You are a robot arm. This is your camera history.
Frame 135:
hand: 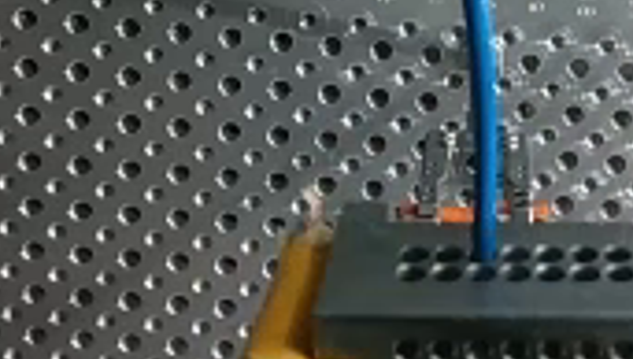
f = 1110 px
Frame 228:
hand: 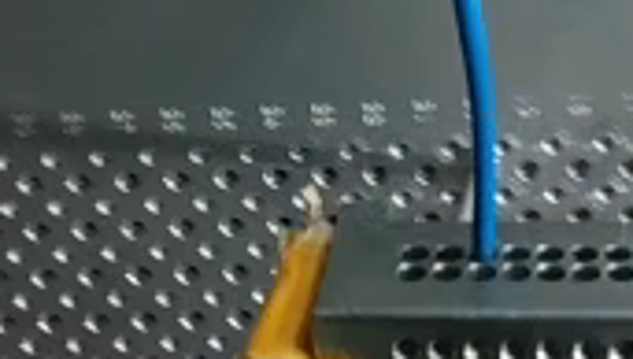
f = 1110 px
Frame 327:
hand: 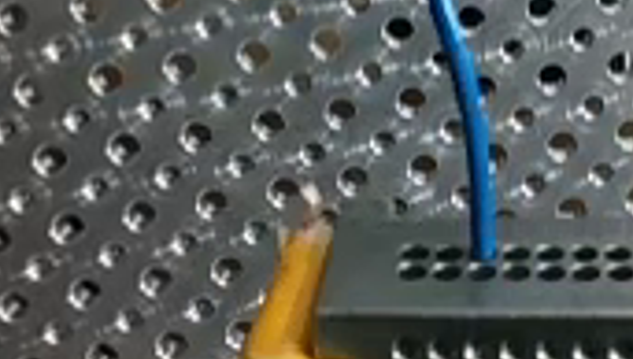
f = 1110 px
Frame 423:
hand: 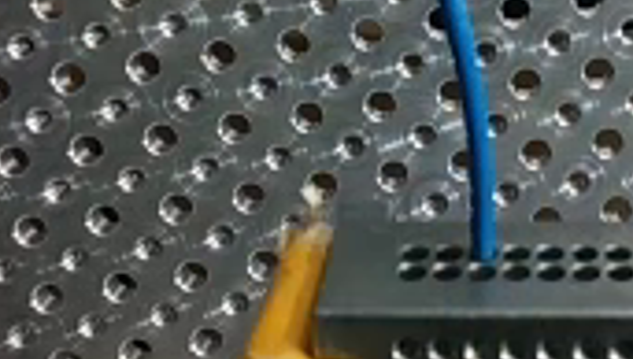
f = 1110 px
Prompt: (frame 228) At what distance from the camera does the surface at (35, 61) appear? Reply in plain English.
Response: 45.6 cm.

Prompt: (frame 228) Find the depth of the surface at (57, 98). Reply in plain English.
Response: I'd say 45.9 cm.

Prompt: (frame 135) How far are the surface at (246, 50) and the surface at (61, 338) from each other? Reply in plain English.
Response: It's about 15.5 cm.

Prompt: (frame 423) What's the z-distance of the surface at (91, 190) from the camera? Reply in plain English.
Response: About 31.9 cm.

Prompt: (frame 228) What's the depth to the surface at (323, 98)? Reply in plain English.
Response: About 43.4 cm.

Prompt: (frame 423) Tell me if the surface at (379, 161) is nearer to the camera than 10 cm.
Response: no

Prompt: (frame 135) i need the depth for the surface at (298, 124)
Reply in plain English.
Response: 46.1 cm from the camera.

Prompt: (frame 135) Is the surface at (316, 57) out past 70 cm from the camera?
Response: no

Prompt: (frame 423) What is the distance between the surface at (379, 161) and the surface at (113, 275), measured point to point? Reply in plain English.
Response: Around 8.1 cm.

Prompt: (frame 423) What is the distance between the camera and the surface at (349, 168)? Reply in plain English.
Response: I'd say 30.8 cm.

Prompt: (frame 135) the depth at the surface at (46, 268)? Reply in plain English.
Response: The depth is 50.0 cm.

